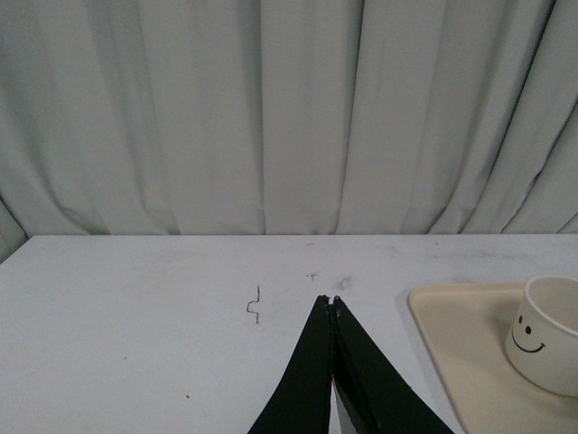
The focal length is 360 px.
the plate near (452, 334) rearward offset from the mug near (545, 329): 9.2 cm
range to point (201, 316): 45.2 cm
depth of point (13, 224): 58.4 cm
